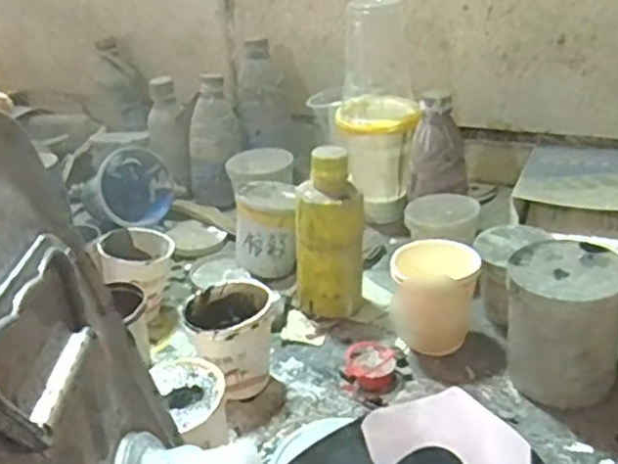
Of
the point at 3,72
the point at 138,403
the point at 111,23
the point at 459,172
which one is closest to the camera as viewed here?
the point at 138,403

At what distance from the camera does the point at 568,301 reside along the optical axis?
0.508 metres

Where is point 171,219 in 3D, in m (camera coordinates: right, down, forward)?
(-0.163, -0.015, 0.836)

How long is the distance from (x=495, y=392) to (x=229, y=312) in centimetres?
22.5

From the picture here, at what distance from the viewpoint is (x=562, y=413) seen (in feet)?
1.821

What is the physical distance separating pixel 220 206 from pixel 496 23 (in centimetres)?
38.8

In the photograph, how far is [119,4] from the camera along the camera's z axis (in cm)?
99.5

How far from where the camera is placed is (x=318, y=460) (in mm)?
280

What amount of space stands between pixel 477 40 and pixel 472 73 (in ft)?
0.129

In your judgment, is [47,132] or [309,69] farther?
[47,132]

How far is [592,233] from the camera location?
2.367 ft

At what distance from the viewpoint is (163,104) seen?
87.4cm

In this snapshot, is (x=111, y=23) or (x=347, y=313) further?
(x=111, y=23)

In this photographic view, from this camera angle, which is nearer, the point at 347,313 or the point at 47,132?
the point at 347,313

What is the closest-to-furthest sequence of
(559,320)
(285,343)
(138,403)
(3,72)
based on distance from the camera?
(138,403) < (559,320) < (285,343) < (3,72)

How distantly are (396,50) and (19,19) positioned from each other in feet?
1.983

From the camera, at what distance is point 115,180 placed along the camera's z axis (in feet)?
2.885

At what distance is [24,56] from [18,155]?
3.298 feet

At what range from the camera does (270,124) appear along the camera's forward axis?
0.892 metres

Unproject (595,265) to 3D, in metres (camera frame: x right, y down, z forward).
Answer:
(0.210, 0.025, 0.537)

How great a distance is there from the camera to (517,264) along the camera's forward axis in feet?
1.808

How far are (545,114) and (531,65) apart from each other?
6.0cm

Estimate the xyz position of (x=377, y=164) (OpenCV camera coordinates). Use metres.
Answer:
(0.076, -0.074, 0.788)
